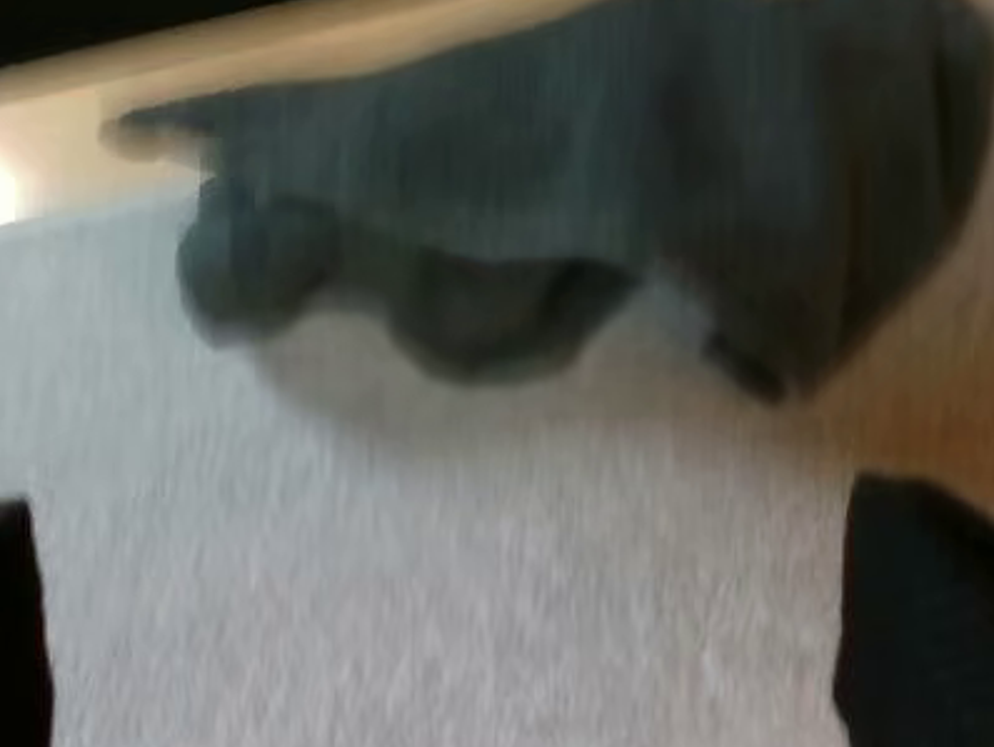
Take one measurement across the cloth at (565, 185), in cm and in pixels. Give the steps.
Physical span ≈ 20.4 cm
Edge pixels: (204, 191), (976, 180)
Span in pixels = √((976 - 204)² + (191 - 180)²) = 772 px
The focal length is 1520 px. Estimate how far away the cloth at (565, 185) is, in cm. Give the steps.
Distance from the camera = focal length × physical span / span in pixels = 1520 × 20.4 / 772 = 40.2 cm
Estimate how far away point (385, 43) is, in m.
0.486
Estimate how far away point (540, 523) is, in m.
0.403
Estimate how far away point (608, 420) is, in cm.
41.0
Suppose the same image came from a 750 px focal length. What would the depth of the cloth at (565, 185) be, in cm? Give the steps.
Distance from the camera = focal length × physical span / span in pixels = 750 × 20.4 / 772 = 19.8 cm
